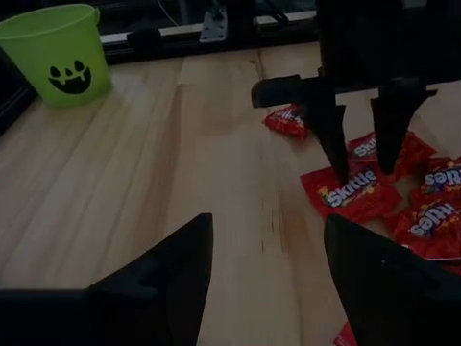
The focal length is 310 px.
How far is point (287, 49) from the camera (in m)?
0.56
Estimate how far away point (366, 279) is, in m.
0.08
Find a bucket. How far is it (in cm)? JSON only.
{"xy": [47, 38], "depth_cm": 42.0}
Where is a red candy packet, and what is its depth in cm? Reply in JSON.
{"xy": [363, 200], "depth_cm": 27.6}
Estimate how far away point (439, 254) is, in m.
0.22
